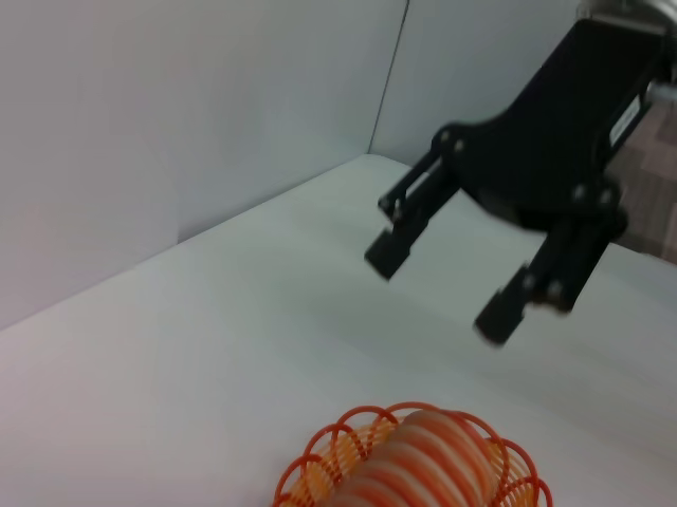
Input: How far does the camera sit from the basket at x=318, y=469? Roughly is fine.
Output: About 35 cm
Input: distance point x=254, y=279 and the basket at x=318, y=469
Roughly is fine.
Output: About 24 cm
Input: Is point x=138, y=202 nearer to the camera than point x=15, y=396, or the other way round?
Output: Point x=15, y=396
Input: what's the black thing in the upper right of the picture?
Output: it's a robot gripper with two fingers.
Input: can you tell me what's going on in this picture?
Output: a black robot gripper is held over a white surface, with a striped orange and pink item sitting in a woven orange basket near the bottom edge.
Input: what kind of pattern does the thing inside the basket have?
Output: it has alternating orange-red and paler pinkish stripes.
